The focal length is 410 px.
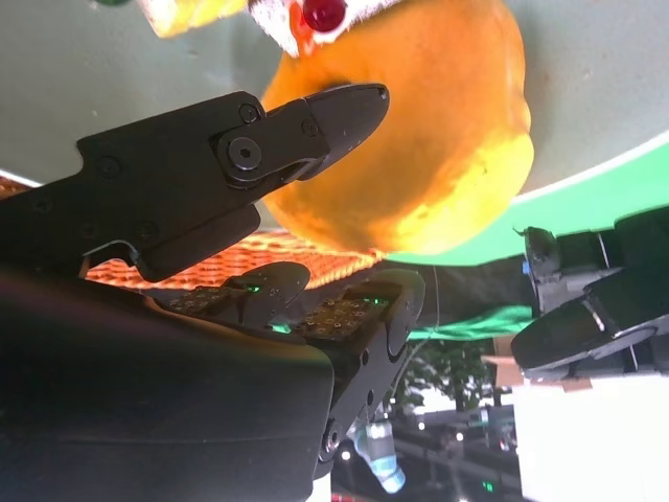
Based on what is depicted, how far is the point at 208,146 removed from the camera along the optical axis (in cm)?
7.7

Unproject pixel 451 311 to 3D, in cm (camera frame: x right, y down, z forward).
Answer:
(29.0, 15.8, 105.4)

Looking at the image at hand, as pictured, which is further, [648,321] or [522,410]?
[522,410]

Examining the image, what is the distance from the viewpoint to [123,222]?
0.07 metres

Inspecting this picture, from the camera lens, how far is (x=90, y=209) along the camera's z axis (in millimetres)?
65

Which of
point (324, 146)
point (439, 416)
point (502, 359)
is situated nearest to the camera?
point (324, 146)

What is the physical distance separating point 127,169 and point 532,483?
10.014 ft

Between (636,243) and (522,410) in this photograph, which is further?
(522,410)

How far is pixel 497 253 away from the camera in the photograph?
65.0 cm

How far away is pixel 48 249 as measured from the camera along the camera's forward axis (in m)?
0.06

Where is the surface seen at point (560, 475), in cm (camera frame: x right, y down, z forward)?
(126.6, 128.7, 229.6)

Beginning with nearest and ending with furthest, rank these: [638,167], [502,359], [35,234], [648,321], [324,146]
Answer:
1. [35,234]
2. [324,146]
3. [648,321]
4. [638,167]
5. [502,359]

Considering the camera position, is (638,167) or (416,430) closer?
(638,167)

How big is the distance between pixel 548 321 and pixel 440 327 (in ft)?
2.76

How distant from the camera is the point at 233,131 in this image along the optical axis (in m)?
0.08

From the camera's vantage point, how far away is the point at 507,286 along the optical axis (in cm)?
113.1

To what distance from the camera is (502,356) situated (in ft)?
7.48

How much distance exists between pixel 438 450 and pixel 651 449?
3.01 metres

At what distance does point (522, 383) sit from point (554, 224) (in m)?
2.26

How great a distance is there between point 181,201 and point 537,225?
20.23 inches

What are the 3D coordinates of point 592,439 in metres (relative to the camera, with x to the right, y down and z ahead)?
(1.348, 1.011, 2.141)

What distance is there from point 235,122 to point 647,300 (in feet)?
0.70

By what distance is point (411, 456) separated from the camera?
15.121ft
